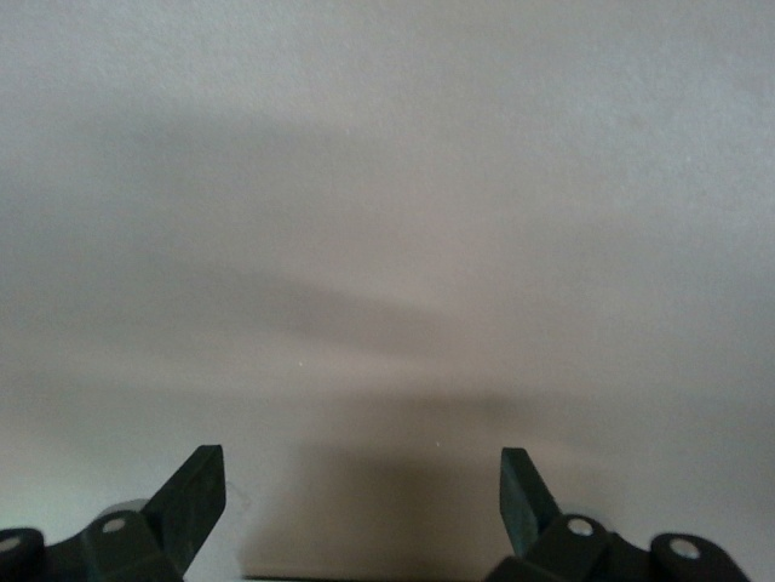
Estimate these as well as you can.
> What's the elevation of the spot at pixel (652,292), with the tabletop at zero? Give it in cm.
~0 centimetres
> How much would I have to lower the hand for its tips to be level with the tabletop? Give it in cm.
~11 centimetres
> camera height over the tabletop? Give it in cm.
~24 centimetres
